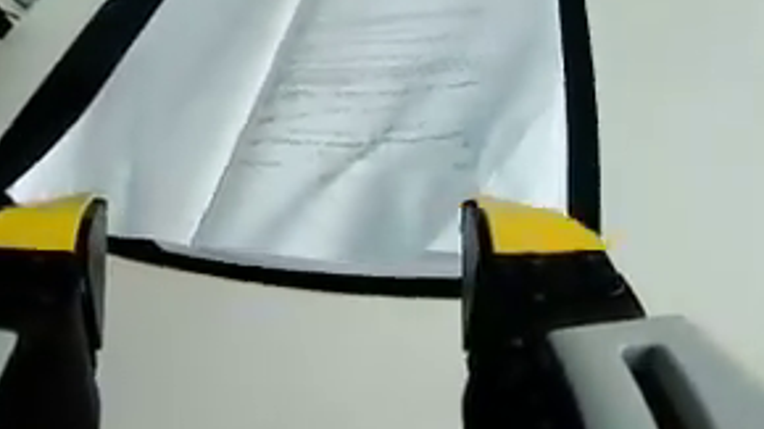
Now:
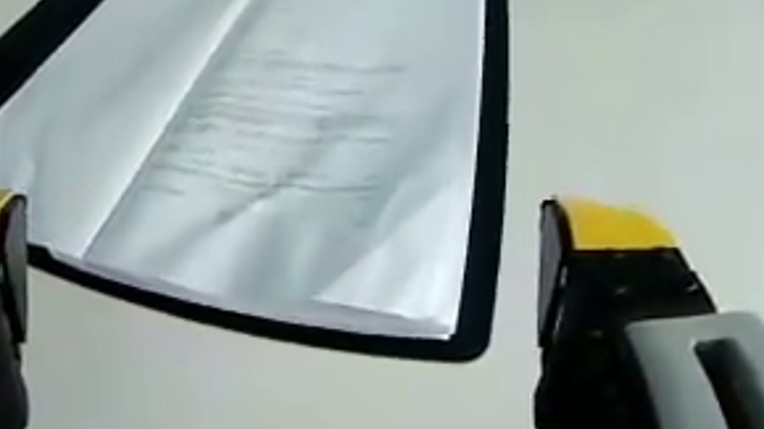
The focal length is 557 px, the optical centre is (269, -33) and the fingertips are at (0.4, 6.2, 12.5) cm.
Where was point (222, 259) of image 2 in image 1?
[329, 224]
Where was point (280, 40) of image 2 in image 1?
out of view
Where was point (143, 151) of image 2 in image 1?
[236, 129]
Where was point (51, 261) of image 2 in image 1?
[158, 253]
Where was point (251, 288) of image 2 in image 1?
[362, 248]
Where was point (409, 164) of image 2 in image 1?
[501, 102]
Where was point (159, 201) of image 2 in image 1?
[259, 175]
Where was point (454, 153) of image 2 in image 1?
[543, 86]
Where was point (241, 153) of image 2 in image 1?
[333, 116]
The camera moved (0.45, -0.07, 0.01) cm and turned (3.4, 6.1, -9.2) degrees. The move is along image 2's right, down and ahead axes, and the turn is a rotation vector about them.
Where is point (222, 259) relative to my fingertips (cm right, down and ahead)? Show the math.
In image 1: (329, 224)
Lens distortion: too large to triangulate
Depth by eye: about 23.3 cm
Right of the camera: about -2.2 cm
Down from the camera: about 13.6 cm
From the fingertips = (right, down, depth) - fingertips = (-2.2, 13.6, 23.3) - (0.4, 6.2, 12.5) = (-2.6, 7.4, 10.8) cm
Would the fingertips close on that exact spot? no
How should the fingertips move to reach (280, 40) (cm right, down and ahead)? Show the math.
In image 1: out of view, so can't triangulate
Depth by eye: about 38.4 cm
Right of the camera = (x - centre x) * depth / focal length = (280 - 269) * 38.4 / 557 = 0.8 cm
Down from the camera = (y - centre y) * depth / focal length = (40 - (-33)) * 38.4 / 557 = 5.0 cm
From the fingertips = (right, down, depth) - fingertips = (0.8, 5.0, 38.4) - (0.4, 6.2, 12.5) = (0.4, -1.2, 25.9) cm
Would the fingertips close on that exact spot? no
